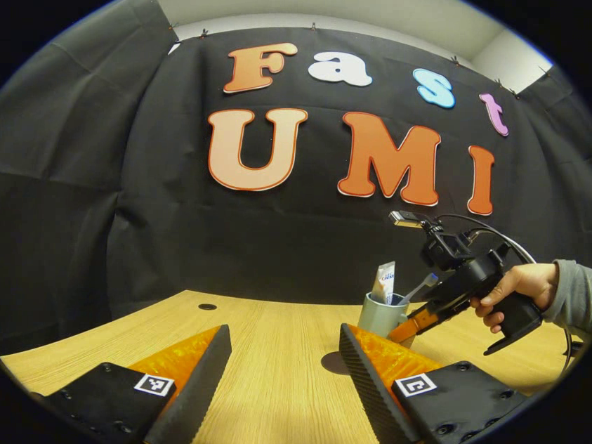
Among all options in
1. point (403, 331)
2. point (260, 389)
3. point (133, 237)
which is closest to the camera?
point (260, 389)

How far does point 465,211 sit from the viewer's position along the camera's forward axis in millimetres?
670

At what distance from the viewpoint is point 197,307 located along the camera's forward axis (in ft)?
1.82

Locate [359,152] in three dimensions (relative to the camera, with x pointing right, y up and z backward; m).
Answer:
(0.200, 0.244, -0.650)

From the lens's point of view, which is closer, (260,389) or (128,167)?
(260,389)

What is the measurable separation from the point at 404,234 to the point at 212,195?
63.3 cm

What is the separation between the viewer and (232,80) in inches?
25.51

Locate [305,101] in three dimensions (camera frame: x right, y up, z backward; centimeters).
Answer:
(4.0, 45.9, -65.5)

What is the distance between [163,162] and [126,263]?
1.261 ft

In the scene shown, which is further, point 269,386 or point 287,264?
point 287,264

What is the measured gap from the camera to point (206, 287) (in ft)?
2.18

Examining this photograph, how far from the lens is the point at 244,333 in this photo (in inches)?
17.64

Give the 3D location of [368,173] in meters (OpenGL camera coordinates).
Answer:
(0.224, 0.170, -0.657)

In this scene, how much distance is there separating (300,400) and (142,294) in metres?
0.63

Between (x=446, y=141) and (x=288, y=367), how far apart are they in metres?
0.92

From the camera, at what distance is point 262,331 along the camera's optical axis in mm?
471

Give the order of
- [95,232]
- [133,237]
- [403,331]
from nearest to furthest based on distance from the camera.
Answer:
[403,331]
[95,232]
[133,237]

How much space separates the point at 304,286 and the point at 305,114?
627 mm

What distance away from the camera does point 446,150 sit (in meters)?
0.65

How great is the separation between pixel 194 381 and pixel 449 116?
1.04m

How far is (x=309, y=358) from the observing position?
14.07 inches

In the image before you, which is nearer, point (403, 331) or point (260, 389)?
point (260, 389)

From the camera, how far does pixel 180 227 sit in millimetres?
644
